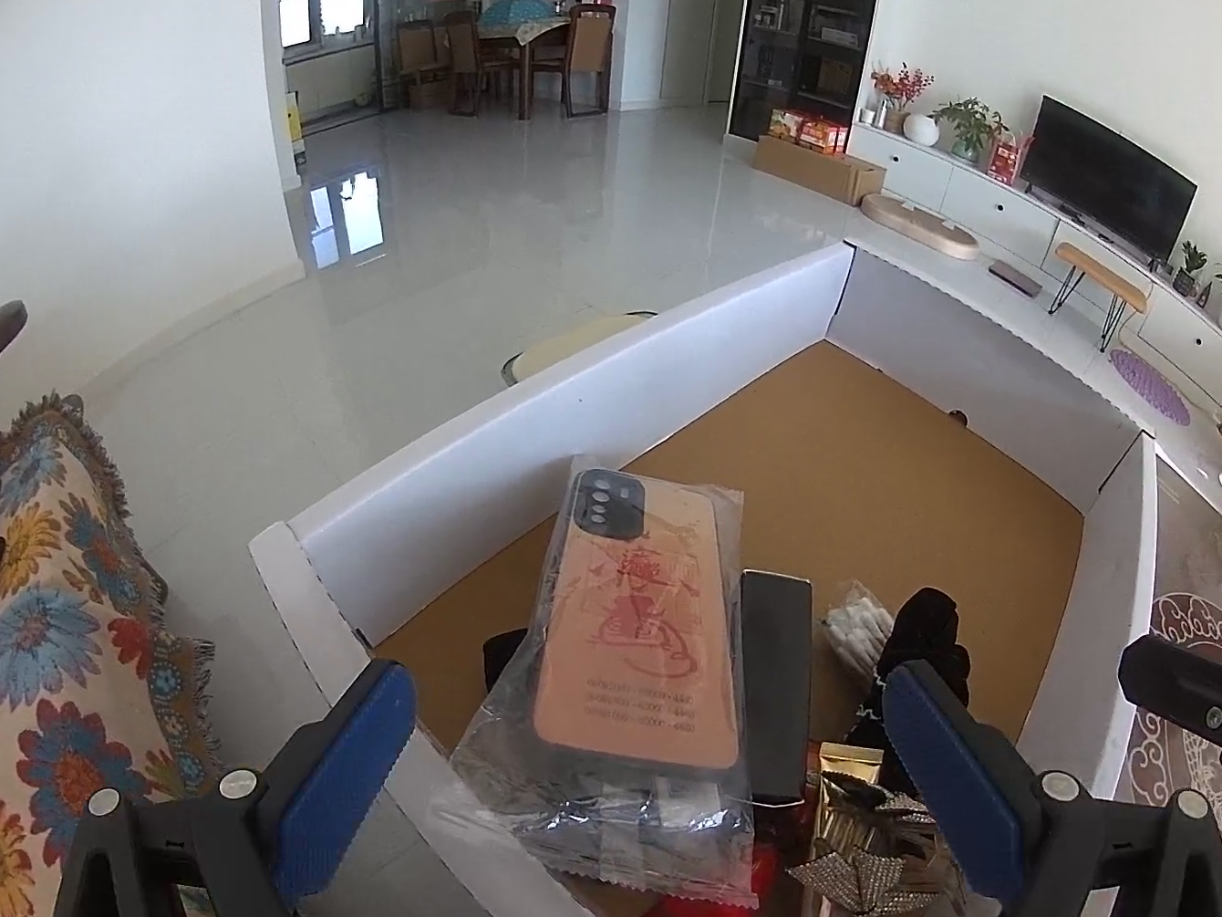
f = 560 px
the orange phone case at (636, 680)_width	2.7 inches.
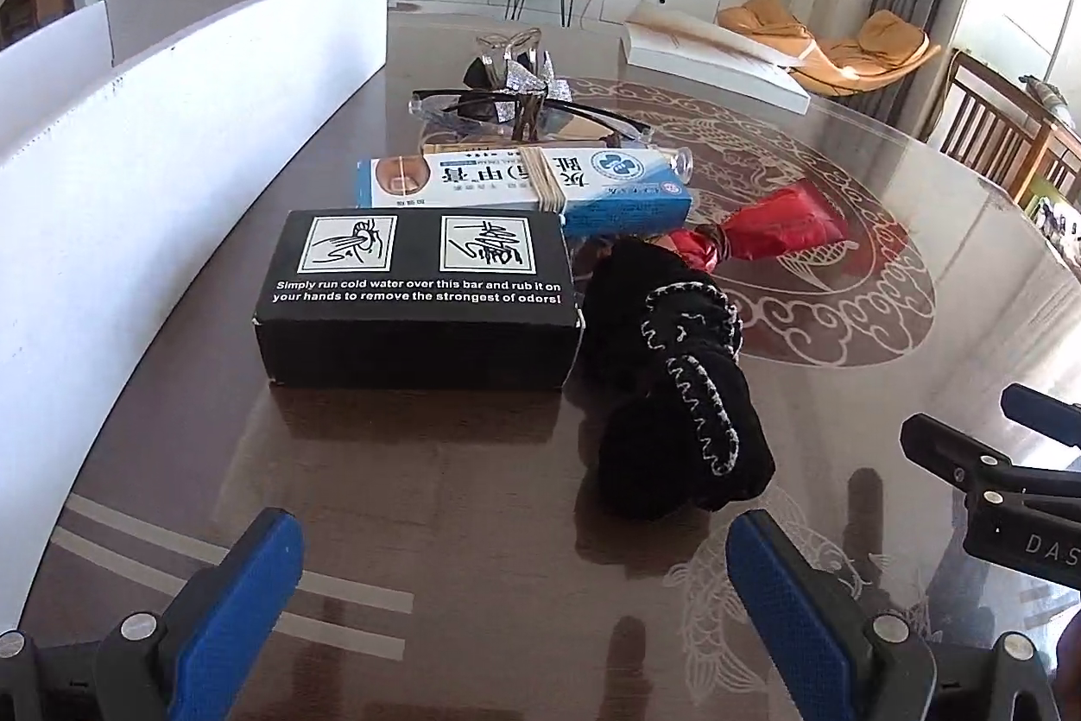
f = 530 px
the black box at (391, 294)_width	2.5 inches.
